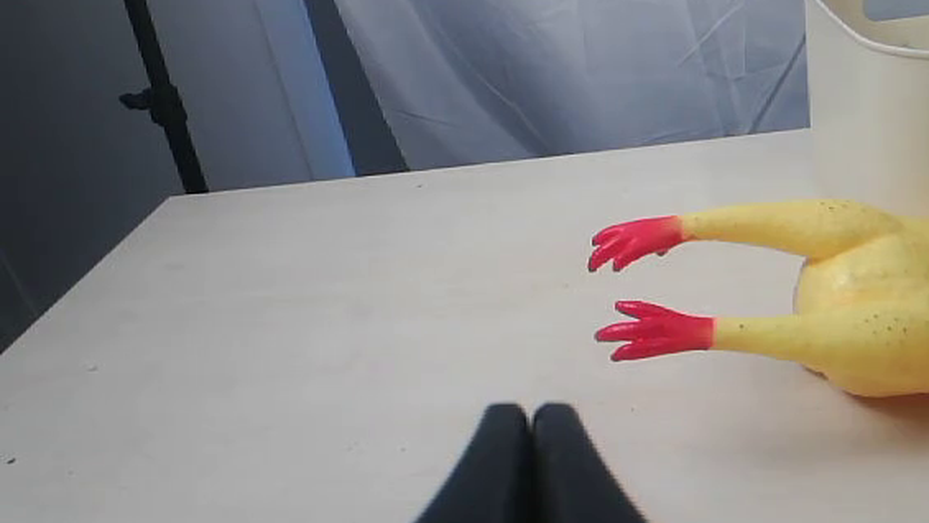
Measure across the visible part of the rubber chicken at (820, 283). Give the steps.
Physical size ~ 8.0 cm
Edge pixels: (820, 201), (820, 374)
Size in the image = 374 - 201 = 173 px
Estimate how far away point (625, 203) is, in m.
0.60
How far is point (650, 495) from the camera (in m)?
0.36
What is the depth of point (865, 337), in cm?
33.2
